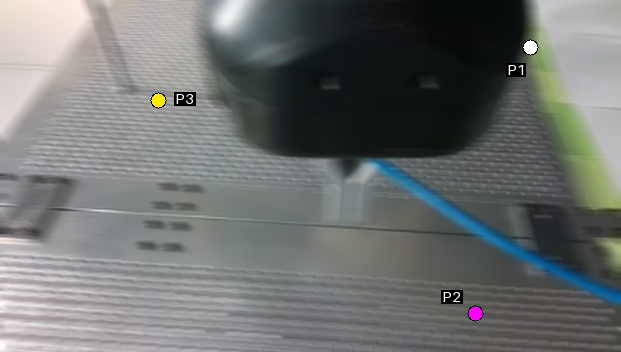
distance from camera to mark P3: 27 inches
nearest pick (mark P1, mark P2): Mark P2
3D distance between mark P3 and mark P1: 26 inches
